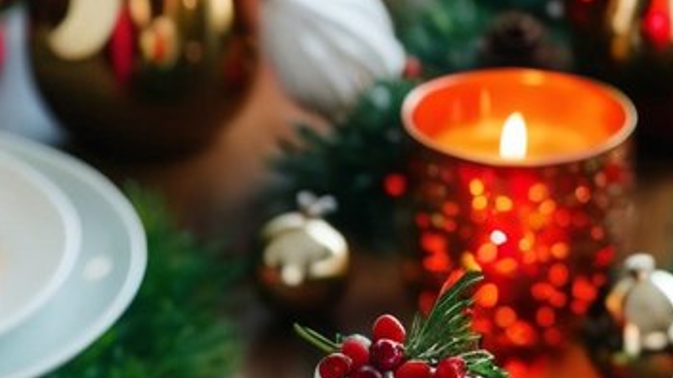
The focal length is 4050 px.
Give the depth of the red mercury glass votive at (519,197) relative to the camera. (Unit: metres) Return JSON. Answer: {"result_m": 1.41}
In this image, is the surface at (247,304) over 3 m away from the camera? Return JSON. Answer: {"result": false}
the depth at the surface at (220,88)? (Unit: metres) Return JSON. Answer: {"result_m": 1.59}
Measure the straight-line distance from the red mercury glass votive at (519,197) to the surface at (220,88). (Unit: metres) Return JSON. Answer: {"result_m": 0.21}
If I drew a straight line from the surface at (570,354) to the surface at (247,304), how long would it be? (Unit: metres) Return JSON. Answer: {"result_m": 0.13}
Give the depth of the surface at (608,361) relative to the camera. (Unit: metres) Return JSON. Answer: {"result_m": 1.39}
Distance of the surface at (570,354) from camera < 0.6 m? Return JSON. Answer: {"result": false}
